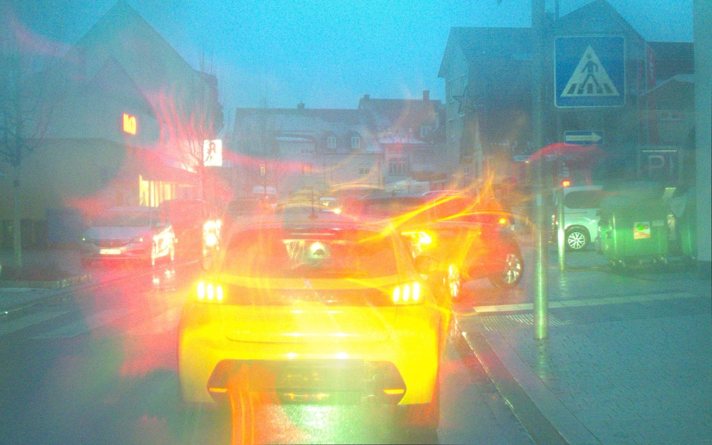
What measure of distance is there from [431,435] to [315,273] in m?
1.21

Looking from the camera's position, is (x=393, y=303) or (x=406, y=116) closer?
(x=393, y=303)

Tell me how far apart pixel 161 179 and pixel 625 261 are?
89.1 ft

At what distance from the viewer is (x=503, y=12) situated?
13.4 metres

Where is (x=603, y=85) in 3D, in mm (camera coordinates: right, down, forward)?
(2606, -1378, 13265)

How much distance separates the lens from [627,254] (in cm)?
2425

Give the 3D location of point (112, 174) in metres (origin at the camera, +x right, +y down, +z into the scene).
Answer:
(-8.10, -1.44, 42.65)

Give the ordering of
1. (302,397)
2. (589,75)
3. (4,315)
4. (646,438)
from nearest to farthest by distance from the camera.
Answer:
(302,397) < (646,438) < (589,75) < (4,315)

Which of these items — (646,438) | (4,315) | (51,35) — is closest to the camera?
(646,438)

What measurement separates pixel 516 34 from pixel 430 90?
3.49 feet

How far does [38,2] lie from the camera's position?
2416 cm

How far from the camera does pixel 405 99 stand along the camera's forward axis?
13.4 meters

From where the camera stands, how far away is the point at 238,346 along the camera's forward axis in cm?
772

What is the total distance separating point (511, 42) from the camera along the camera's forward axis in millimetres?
13421

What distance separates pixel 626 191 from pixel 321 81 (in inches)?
697

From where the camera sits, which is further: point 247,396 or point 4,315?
point 4,315

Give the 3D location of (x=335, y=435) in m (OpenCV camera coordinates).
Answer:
(-0.11, 1.29, 7.60)

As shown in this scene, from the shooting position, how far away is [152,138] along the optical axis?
4829cm

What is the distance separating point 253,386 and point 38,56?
17582 mm

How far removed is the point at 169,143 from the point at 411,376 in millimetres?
45612

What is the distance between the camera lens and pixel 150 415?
8939mm

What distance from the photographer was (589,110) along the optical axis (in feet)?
43.6
